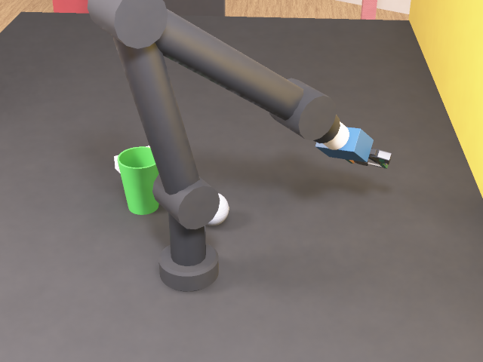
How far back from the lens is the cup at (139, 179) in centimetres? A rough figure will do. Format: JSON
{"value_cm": 117}

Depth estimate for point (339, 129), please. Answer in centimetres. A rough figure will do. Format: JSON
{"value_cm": 108}

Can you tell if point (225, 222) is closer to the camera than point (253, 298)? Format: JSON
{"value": false}

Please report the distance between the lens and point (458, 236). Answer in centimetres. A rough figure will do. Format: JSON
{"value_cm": 117}

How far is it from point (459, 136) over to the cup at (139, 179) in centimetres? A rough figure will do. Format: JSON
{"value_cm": 66}

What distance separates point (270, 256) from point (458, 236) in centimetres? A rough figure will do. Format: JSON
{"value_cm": 31}

